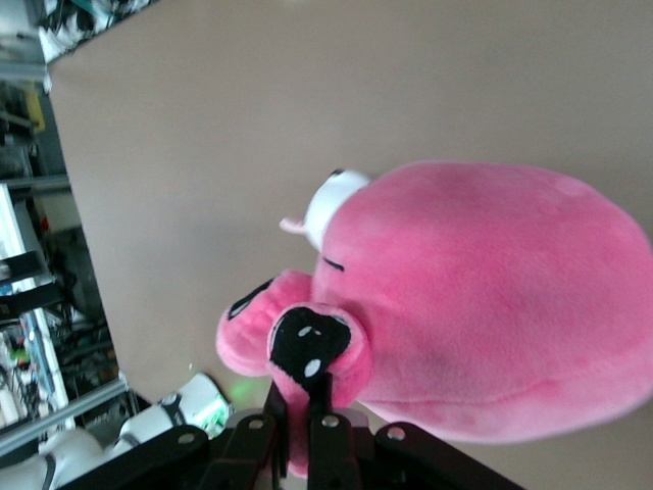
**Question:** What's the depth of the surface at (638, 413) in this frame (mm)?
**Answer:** about 475 mm

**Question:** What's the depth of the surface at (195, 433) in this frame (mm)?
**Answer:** about 111 mm

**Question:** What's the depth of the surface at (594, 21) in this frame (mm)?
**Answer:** about 409 mm

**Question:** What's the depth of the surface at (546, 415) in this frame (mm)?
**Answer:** about 167 mm

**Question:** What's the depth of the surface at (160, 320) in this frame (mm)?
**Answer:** about 1232 mm

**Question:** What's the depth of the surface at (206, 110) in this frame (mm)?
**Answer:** about 834 mm

